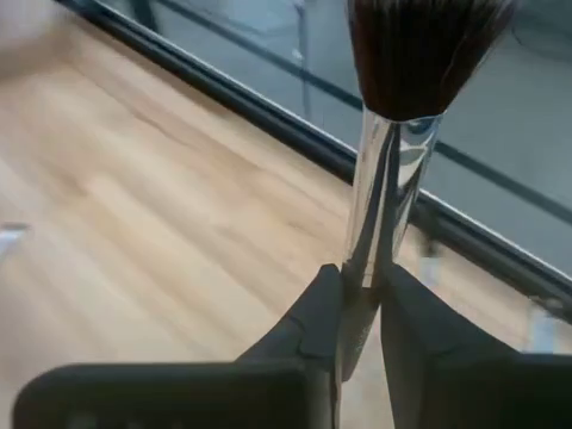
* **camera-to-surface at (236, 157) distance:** 36.9 centimeters
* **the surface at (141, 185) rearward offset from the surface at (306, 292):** 26.5 centimeters
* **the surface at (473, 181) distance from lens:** 141.4 centimeters
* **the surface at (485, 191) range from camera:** 138.7 centimeters
